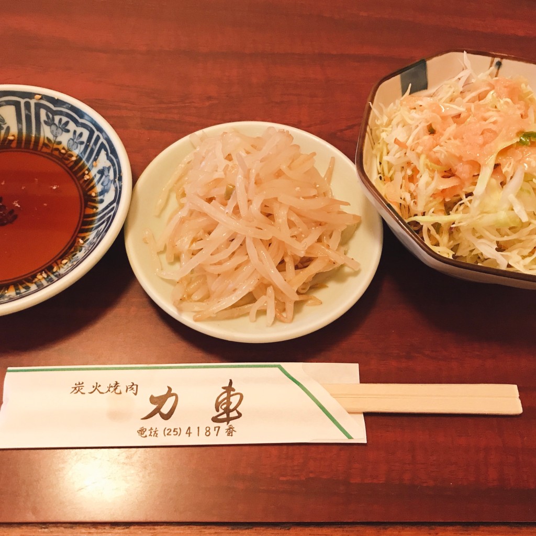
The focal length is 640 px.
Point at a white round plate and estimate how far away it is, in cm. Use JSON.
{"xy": [243, 327], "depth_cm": 25.6}
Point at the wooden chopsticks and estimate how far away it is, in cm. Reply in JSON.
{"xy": [427, 398], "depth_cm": 25.1}
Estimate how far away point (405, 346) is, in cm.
26.7
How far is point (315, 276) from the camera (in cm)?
27.5
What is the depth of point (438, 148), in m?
0.260
